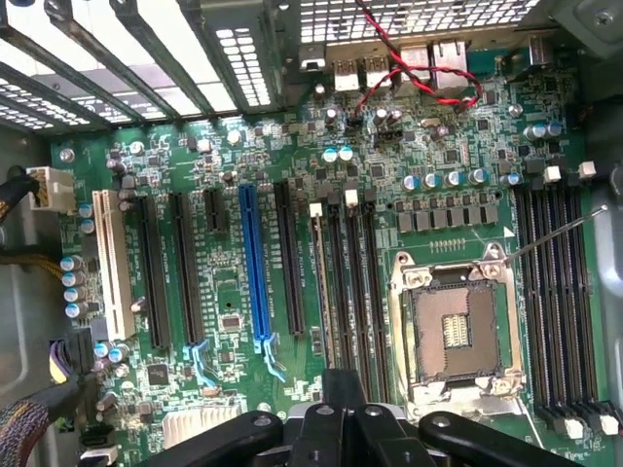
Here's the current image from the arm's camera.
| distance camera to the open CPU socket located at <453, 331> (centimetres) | 23.2 |
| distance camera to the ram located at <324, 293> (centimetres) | 23.0 |
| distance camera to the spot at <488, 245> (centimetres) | 23.1 |
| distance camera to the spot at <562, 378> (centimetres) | 23.2 |
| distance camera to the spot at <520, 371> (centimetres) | 23.2 |
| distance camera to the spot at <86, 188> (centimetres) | 22.8 |
